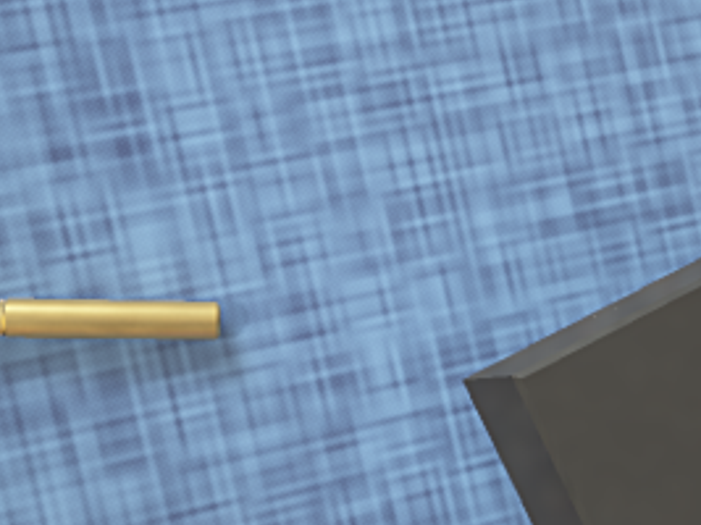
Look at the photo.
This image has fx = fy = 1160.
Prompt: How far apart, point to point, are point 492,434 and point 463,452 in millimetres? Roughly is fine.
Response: 6 mm

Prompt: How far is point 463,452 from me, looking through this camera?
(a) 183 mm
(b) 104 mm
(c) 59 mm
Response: a

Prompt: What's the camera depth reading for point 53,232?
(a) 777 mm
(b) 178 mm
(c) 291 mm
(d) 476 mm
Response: b

